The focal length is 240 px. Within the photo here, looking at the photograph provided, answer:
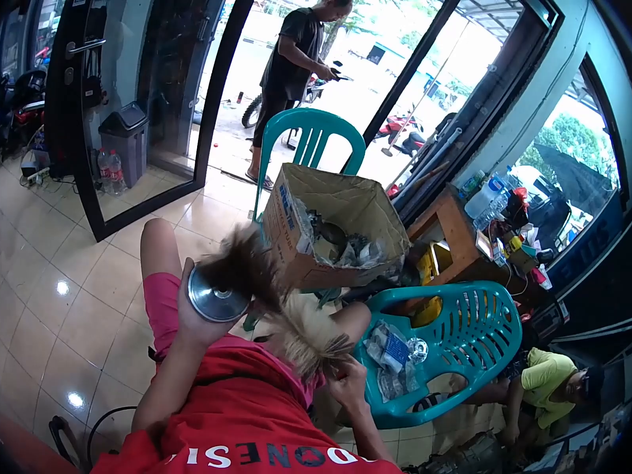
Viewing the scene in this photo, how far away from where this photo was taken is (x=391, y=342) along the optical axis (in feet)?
2.923

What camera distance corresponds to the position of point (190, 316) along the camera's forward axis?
33.4 centimetres

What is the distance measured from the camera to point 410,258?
1538mm

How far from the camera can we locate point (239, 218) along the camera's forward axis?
4.558 ft

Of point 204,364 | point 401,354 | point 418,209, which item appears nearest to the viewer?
point 204,364

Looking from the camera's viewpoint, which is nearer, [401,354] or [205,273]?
[205,273]

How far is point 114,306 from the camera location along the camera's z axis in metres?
0.829

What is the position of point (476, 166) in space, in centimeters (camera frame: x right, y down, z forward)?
(92.9, -40.1, 113.4)

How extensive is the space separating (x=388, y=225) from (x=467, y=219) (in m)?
0.495

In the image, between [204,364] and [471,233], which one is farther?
[471,233]

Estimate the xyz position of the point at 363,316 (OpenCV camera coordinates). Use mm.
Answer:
(159, 265, 766)

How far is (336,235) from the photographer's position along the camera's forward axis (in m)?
1.045

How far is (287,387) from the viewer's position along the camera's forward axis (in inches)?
16.71

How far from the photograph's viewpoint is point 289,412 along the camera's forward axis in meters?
0.318

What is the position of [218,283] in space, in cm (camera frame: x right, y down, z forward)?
(-15.3, 7.4, 35.5)

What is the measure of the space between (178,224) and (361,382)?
1.312 metres

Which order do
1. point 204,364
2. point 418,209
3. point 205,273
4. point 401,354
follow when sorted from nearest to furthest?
point 205,273
point 204,364
point 401,354
point 418,209

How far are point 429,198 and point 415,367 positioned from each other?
1.050 metres

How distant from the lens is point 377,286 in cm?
152.9

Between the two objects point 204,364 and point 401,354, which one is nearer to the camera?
point 204,364

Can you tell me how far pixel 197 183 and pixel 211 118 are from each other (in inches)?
19.14

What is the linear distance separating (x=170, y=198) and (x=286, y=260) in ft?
3.736

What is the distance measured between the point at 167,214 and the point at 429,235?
70.04 inches
